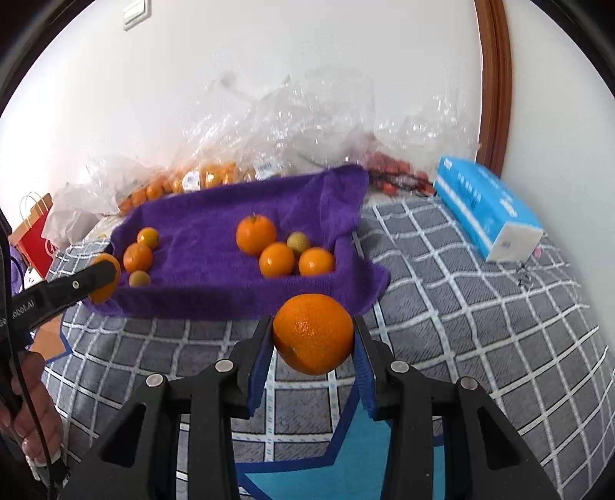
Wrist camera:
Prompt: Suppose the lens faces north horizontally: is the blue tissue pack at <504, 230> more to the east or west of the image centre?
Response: east

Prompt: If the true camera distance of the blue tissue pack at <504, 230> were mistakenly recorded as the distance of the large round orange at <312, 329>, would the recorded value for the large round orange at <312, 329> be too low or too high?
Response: too high

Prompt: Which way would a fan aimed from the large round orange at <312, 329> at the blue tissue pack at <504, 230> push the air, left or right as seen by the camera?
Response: right

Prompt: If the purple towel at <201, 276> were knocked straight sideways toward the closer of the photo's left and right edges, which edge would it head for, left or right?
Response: left

